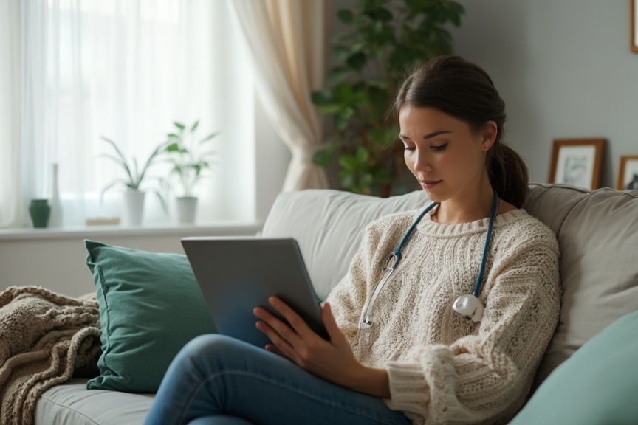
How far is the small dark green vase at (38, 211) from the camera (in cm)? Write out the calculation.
Edge pixels: (39, 198), (39, 228)
Physical size: about 12.4 cm
Size in pixels = 228 - 198 = 30 px
Focal length: about 790 px
Depth = focal length * physical size / size in pixels = 790 * 12.4 / 30 = 326.5 cm
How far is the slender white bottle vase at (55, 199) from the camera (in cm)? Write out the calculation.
Edge pixels: (57, 162), (55, 228)
Physical size: about 27.8 cm
Size in pixels = sqrt((57 - 55)^2 + (228 - 162)^2) = 66 px
Depth = focal length * physical size / size in pixels = 790 * 27.8 / 66 = 332.8 cm
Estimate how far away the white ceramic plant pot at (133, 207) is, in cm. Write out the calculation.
Edge pixels: (134, 188), (134, 226)
Physical size: about 16.7 cm
Size in pixels = 226 - 188 = 38 px
Depth = focal length * physical size / size in pixels = 790 * 16.7 / 38 = 347.2 cm
